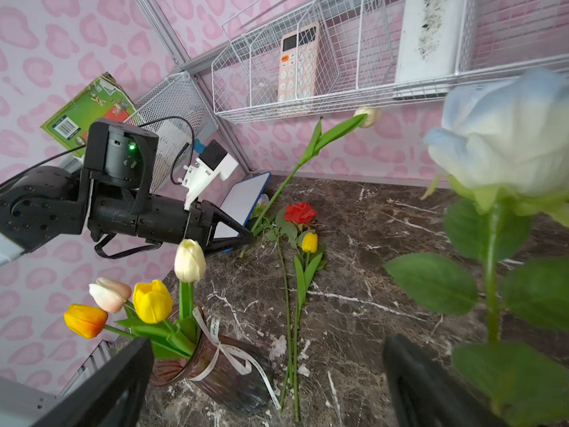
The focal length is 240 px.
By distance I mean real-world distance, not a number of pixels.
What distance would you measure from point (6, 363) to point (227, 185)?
0.76 m

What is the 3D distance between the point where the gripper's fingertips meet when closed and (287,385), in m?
0.40

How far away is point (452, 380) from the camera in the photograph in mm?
72

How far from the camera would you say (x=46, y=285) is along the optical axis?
0.56m

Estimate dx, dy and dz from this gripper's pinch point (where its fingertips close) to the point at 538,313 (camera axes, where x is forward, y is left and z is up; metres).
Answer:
(0.046, -0.143, 0.001)

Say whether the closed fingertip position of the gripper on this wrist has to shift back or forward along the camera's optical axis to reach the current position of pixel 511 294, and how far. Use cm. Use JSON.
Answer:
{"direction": "forward", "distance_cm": 5.2}

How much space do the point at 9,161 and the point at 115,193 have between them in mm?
473

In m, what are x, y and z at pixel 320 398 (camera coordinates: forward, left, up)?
(0.388, -0.056, -0.276)

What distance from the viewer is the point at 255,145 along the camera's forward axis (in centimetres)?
86.4

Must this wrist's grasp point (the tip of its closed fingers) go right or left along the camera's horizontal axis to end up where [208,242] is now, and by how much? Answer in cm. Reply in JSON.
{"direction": "left", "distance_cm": 9.9}

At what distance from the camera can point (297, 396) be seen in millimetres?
400

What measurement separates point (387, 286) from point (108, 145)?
1.571 feet

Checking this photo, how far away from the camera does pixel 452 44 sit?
29.5 cm

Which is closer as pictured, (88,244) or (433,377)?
(433,377)

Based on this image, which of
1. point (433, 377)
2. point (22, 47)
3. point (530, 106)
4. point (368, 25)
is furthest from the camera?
point (22, 47)

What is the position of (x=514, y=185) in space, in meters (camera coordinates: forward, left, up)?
(0.122, -0.107, 0.012)

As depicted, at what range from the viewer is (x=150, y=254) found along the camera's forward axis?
0.75 metres

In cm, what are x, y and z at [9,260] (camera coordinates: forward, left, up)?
(22.5, 28.9, -4.6)

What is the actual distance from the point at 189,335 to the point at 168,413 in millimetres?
327

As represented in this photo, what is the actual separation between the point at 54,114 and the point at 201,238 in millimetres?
488

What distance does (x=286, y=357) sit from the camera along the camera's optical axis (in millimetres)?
447

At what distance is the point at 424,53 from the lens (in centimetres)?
31.2

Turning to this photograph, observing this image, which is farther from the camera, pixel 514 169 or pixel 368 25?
pixel 368 25

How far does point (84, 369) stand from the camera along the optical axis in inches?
24.68

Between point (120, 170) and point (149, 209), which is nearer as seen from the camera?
point (120, 170)

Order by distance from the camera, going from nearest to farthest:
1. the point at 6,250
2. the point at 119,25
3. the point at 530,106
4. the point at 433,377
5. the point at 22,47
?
the point at 433,377
the point at 530,106
the point at 6,250
the point at 22,47
the point at 119,25

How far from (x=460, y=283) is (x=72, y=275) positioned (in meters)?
0.82
